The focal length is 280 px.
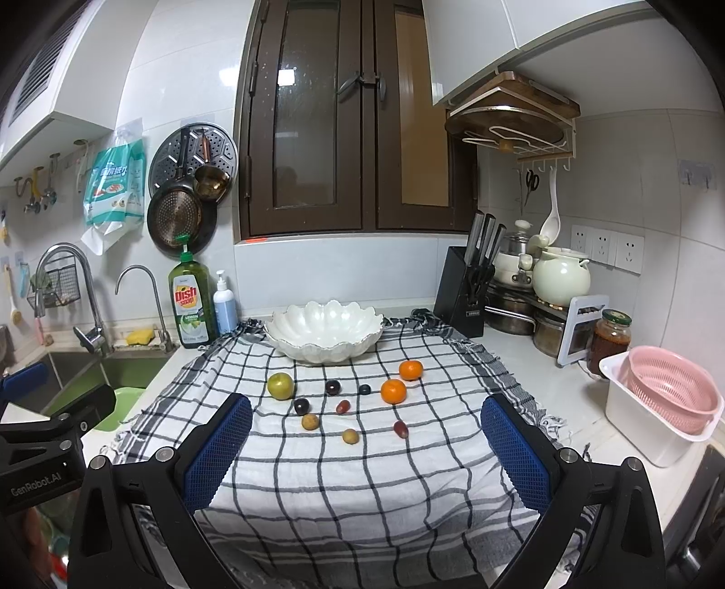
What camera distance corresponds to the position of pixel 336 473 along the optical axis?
1.030 feet

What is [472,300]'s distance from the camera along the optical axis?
681mm

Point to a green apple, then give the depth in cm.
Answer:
(280, 385), 45.0 cm

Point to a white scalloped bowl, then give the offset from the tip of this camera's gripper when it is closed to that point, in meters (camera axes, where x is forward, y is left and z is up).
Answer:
(324, 332), offset (0.599, 0.112, -0.017)

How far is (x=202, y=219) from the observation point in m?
0.613

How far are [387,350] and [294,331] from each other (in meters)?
0.246

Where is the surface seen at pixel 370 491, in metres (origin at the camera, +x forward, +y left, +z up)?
(0.289, -0.004, -0.217)

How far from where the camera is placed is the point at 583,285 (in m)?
0.492

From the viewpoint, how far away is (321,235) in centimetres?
77.1

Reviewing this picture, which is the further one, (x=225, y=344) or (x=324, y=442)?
(x=225, y=344)

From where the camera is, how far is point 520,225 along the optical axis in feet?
2.252

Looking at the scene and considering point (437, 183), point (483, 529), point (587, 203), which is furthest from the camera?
point (437, 183)

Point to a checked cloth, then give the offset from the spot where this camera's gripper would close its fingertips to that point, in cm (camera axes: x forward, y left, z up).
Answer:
(363, 471), offset (18.8, 0.6, -16.9)

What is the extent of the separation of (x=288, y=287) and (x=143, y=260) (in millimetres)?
477

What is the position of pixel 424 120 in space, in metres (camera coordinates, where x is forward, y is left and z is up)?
(0.741, -0.188, 0.622)

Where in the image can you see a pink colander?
(666, 403)

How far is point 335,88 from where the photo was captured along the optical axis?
651 mm

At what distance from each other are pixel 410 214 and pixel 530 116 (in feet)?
1.578

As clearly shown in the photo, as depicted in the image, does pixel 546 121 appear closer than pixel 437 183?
Yes

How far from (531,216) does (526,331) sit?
0.338 m

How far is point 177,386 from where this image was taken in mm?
468

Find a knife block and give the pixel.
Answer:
(469, 290)

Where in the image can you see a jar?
(608,341)
